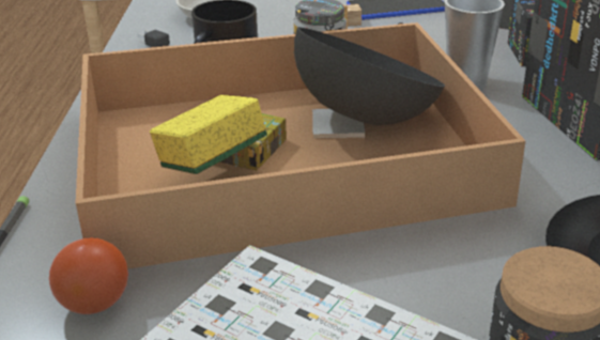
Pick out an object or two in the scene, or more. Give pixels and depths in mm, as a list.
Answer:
- sponge (209,134): 735 mm
- plug (155,39): 1073 mm

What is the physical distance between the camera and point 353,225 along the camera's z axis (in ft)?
2.357

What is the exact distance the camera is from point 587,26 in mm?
786

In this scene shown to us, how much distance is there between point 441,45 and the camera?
108.0 centimetres

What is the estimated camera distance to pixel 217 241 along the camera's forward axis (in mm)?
695

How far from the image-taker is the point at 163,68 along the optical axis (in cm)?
91.5

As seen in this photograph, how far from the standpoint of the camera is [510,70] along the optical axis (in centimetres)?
100.9

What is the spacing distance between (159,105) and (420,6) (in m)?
0.465

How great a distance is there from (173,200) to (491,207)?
0.302 metres

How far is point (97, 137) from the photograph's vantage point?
0.877 m

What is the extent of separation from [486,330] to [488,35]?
0.422 metres

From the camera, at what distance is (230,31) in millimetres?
946

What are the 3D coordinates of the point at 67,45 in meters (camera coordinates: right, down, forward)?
(-0.767, -0.414, 2.618)

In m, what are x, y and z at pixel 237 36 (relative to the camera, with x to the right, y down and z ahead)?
(-0.076, -0.163, 0.953)
